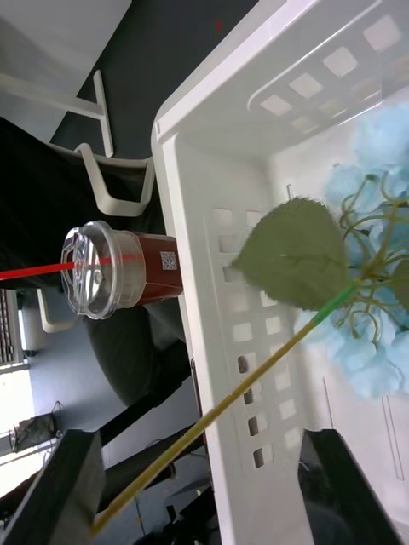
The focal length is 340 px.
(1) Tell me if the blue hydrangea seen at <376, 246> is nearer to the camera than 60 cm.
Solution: yes
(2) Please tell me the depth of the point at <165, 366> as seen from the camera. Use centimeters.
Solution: approx. 101.8 cm
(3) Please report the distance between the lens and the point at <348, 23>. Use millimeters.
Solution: approx. 182 mm
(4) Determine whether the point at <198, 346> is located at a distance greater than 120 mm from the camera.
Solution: yes
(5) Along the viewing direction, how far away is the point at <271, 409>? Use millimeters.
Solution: approx. 286 mm
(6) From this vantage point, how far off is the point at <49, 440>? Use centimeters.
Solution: approx. 328.2 cm
